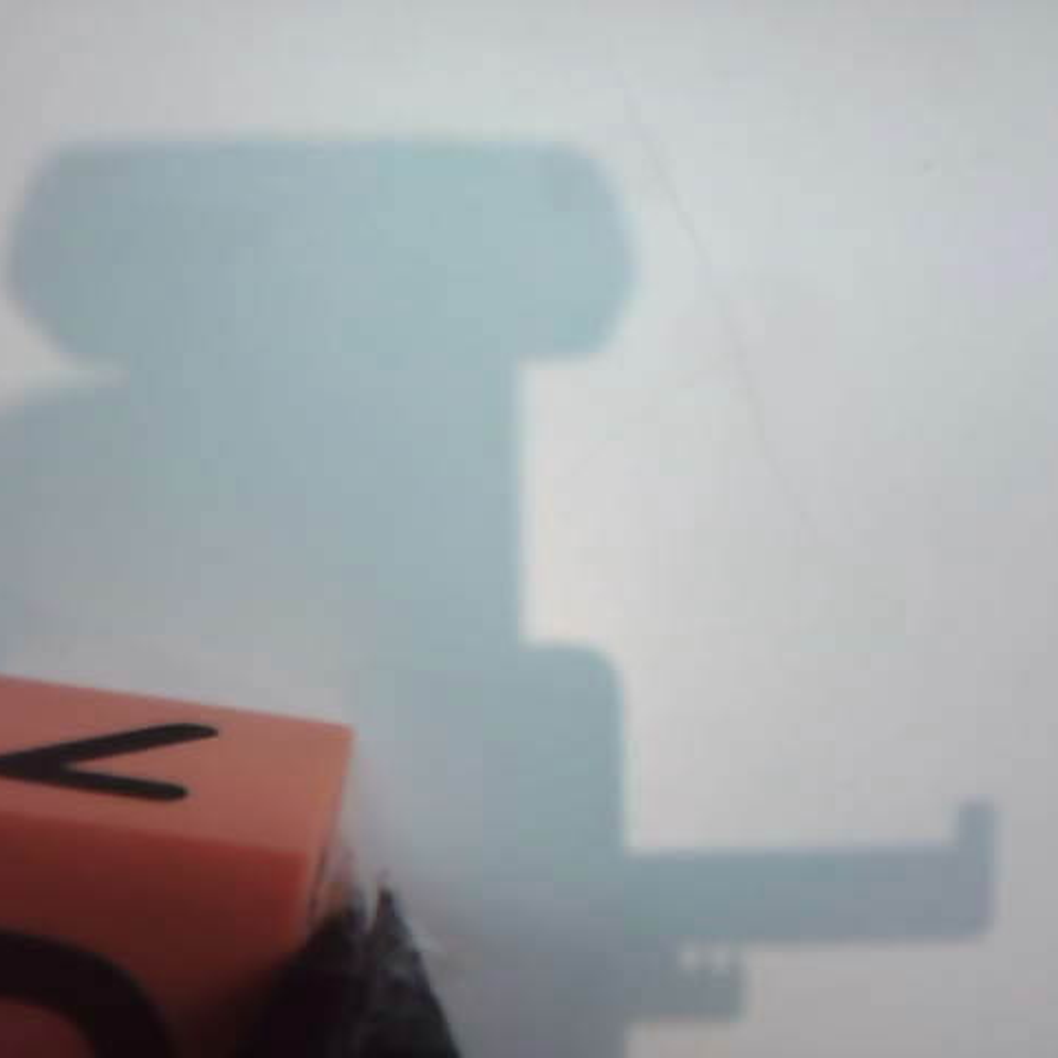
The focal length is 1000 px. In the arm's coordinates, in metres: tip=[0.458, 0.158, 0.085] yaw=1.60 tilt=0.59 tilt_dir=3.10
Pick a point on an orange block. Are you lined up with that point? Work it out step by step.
Orange block: pixel (54, 858)
Going straight down, the gripper lands at: (386, 798)
Gap right in the image ≈ -0.028 m
Gap up in the image ≈ 0.006 m (as if seen from straight overhead; perspective puts the point's pixel below the landing spot)
Image right, in the arm's axes = (cos(yaw), sin(yaw)) = (cos(1.60), sin(1.60)) = (-0.029, 1.000)
Image up, in the arm's axes = (-sin(yaw), cos(yaw)) = (-1.000, -0.029)
Move = gap right * image right + gap up * image up = -0.028 * (-0.029, 1.000) + 0.006 * (-1.000, -0.029) = (-0.005, -0.028) m
Target = tip + move = (0.458, 0.158) + (-0.005, -0.028) = (0.453, 0.130) m
Distance to move = sqrt((-0.005)^2 + (-0.028)^2) = 0.028 m
Lined up (within 0.02 m)? 0.028 >= 0.02, so no
